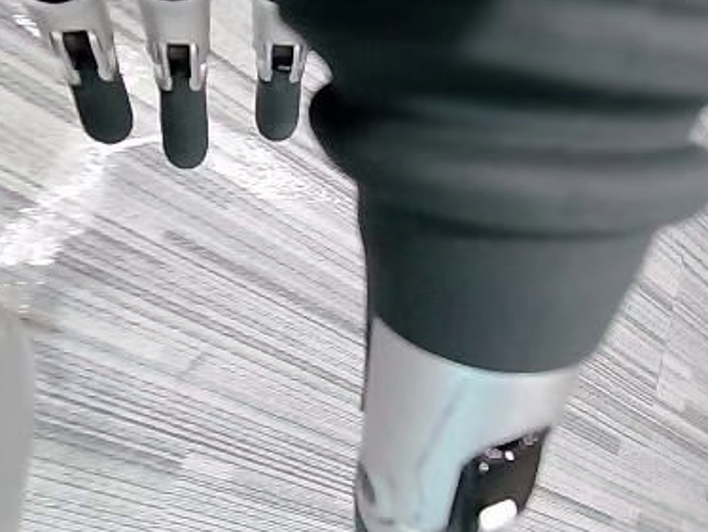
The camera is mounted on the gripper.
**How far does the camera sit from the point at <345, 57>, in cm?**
6.0 centimetres.

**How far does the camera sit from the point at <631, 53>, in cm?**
5.8 centimetres.

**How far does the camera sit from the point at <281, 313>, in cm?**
66.8 centimetres.

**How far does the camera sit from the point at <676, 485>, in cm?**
117.0 centimetres.

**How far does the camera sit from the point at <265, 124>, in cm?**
16.2 centimetres.

